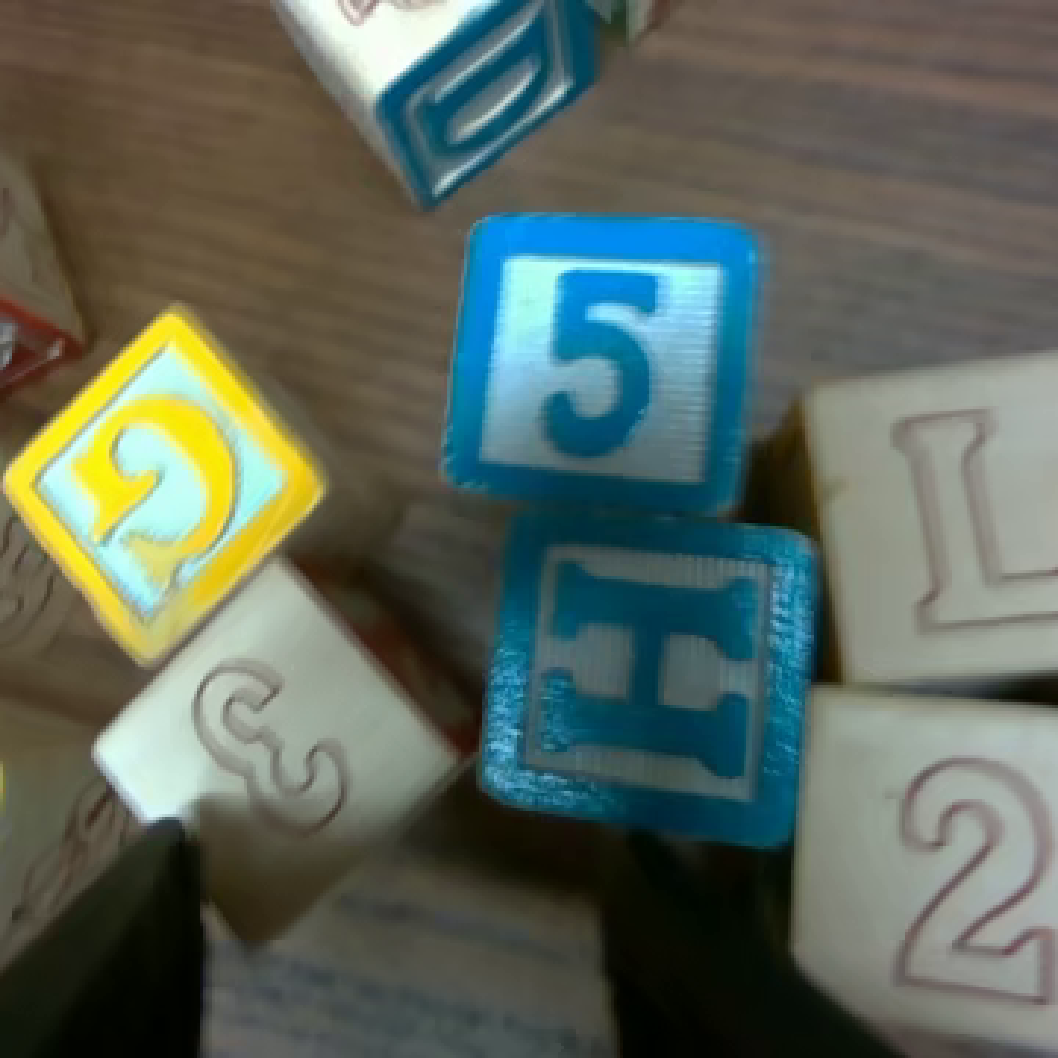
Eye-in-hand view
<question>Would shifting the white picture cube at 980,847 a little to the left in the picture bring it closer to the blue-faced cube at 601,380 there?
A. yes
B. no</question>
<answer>A</answer>
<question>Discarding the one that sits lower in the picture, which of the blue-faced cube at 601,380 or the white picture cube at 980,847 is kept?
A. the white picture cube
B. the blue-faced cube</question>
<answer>B</answer>
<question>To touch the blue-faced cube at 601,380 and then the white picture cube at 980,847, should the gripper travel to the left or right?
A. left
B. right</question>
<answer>B</answer>
